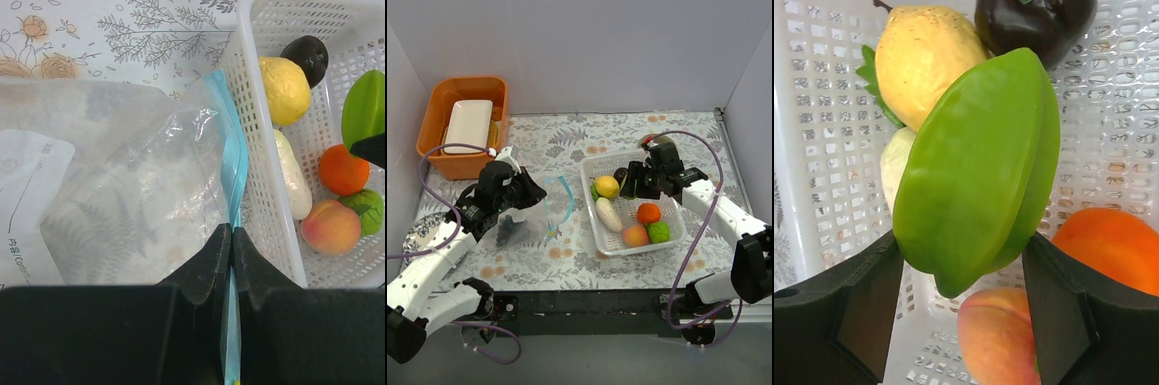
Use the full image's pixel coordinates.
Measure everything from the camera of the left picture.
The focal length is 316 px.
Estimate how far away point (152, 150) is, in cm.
33.5
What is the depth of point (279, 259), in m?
0.342
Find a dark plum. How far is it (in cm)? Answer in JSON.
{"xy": [308, 56], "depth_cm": 38.1}
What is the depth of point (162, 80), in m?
0.339
